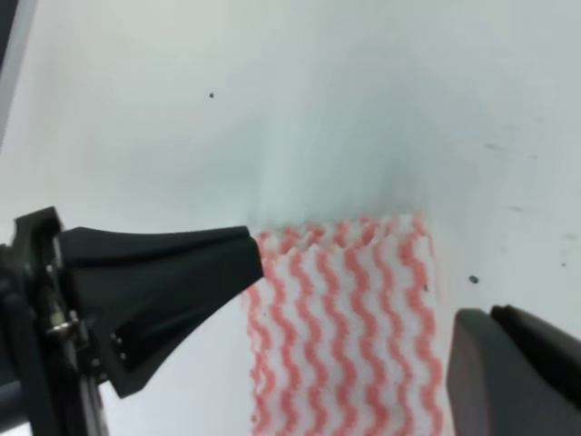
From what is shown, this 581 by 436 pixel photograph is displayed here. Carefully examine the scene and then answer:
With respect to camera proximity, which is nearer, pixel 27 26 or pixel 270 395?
pixel 270 395

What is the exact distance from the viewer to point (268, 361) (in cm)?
29.3

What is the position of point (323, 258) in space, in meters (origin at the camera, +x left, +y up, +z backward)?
(-0.022, -0.012, -0.282)

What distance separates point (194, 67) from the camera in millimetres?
321

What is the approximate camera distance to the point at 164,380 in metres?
0.322

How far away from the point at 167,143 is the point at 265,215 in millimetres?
78

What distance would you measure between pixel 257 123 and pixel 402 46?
0.278 feet

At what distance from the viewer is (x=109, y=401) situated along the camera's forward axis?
33.8 centimetres

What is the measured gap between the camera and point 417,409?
257 millimetres

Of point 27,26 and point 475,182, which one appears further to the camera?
point 27,26

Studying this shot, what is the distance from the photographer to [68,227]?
356 mm

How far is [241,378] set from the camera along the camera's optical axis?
0.301 metres

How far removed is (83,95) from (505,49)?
0.250 metres

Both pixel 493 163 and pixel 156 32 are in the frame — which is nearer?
pixel 493 163

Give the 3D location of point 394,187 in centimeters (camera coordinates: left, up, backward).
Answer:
(-5.6, 2.3, -27.2)

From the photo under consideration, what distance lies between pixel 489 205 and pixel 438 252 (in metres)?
0.031

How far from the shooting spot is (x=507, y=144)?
0.252 metres

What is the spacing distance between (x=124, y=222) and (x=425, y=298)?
0.185 m

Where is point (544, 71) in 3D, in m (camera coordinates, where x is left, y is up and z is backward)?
(-0.117, 0.072, -0.248)

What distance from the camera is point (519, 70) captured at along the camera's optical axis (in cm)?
25.1

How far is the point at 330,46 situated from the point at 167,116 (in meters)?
0.105
